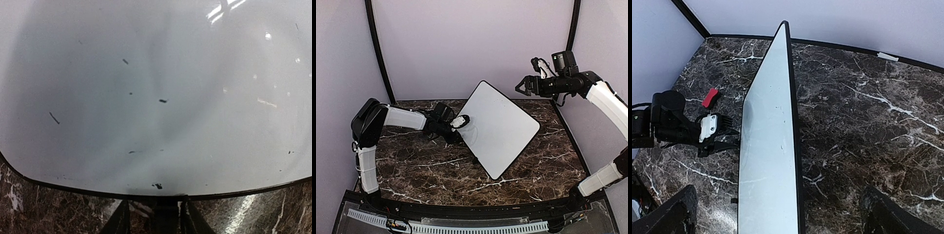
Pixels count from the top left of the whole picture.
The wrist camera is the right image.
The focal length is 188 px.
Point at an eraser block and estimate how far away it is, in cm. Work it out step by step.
Position in the image: (709, 96)
Opposite edges: (704, 108), (717, 89)
Size in the image = sqrt((717 - 704)**2 + (108 - 89)**2) = 23 px
Physical size ~ 7.4 cm
Depth = focal length * physical size / size in the image = 188 * 7.4 / 23 = 60.5 cm
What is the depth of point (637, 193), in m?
0.505
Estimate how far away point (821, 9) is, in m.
0.465
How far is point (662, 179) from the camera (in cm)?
53.2
